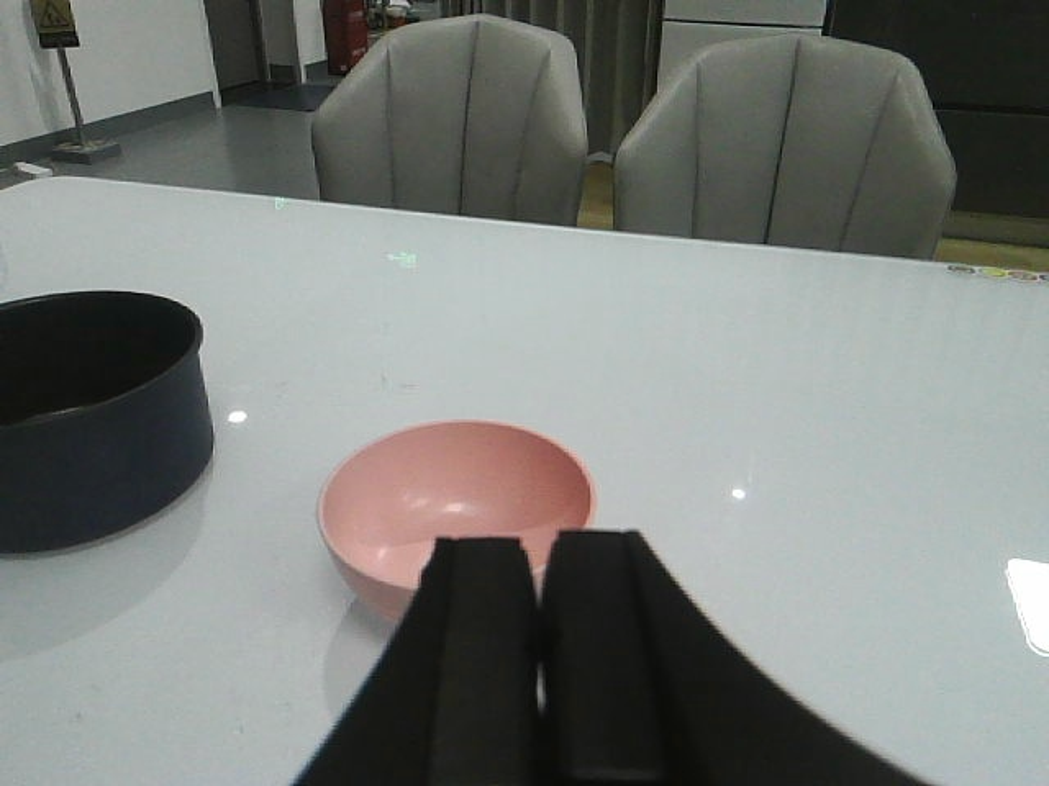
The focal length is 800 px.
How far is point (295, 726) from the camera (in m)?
0.344
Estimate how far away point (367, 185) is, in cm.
133.8
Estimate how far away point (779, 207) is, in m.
1.216
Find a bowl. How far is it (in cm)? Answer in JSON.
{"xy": [453, 478], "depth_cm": 44.6}
